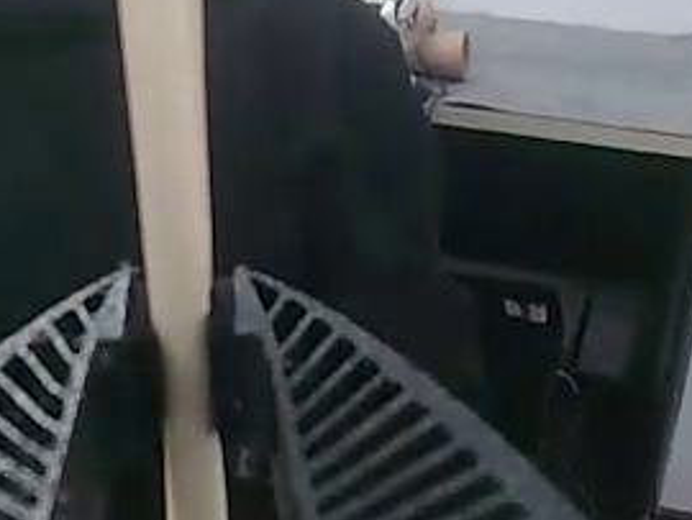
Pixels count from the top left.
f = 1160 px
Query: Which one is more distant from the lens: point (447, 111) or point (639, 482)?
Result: Probably point (639, 482).
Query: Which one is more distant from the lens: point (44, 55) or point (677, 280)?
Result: Probably point (677, 280).
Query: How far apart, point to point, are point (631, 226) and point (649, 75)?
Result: It comes to 0.20 metres.
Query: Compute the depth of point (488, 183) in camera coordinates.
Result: I'd say 1.21 metres.
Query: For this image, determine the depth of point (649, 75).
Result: It's roughly 1.30 metres from the lens.
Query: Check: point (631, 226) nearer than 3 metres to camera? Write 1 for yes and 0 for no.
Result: 1
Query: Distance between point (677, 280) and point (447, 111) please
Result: The distance is about 0.30 metres.
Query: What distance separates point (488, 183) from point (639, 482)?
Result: Around 0.38 metres, point to point.
